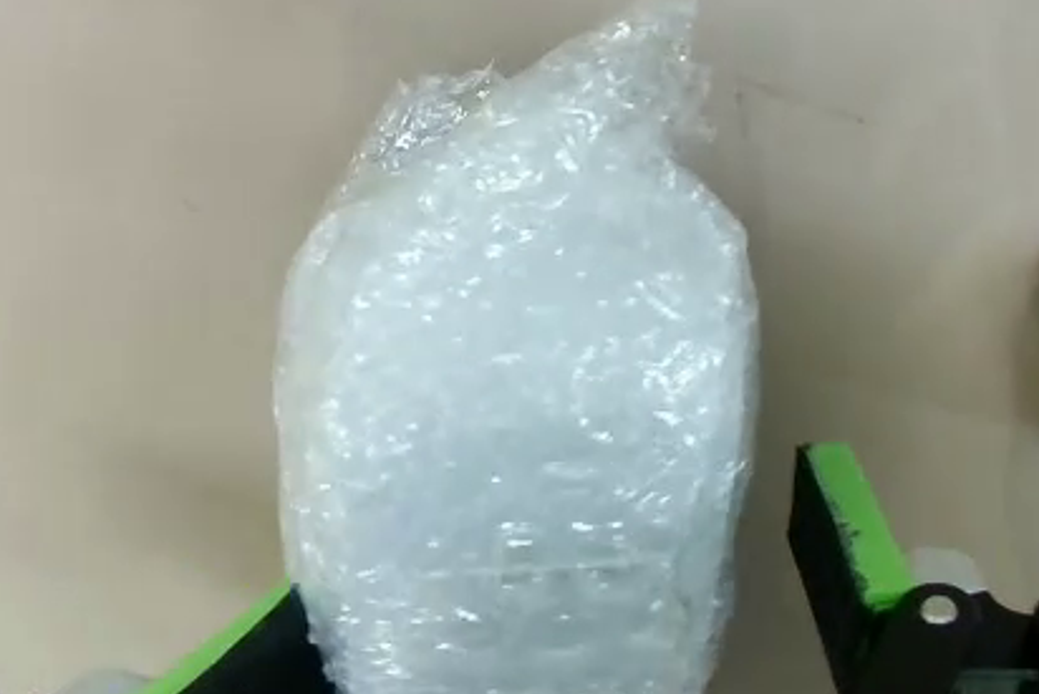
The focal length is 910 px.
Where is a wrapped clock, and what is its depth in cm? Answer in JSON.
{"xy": [530, 299], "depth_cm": 10.9}
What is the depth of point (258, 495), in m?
0.187
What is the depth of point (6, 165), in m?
0.175
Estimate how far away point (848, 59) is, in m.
0.160
